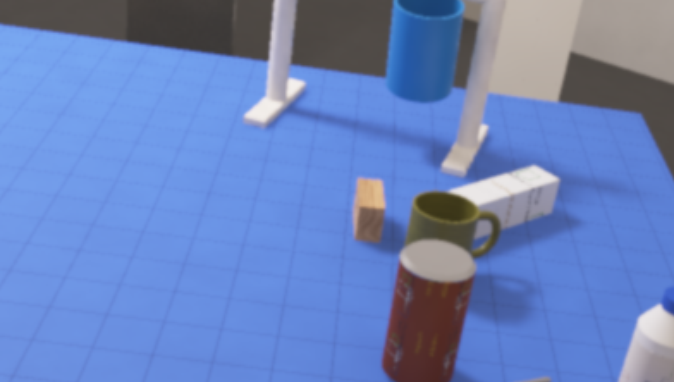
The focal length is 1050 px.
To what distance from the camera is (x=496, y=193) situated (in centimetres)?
119.2

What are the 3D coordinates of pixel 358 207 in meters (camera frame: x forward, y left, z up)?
(1.145, -0.024, -0.018)

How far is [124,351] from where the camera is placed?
924mm

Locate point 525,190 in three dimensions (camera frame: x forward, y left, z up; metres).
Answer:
(1.210, -0.217, 0.001)

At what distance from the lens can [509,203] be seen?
3.938 ft

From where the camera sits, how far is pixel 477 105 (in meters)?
1.352

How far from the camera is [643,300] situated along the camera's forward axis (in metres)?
1.110

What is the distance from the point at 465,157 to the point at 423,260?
488 mm

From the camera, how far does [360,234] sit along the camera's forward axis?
1.148 m

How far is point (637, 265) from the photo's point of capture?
1.176 metres

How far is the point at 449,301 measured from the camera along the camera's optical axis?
0.876 metres

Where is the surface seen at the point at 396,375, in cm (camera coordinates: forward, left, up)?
(91.9, -5.2, -16.3)

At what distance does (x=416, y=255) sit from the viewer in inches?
35.06
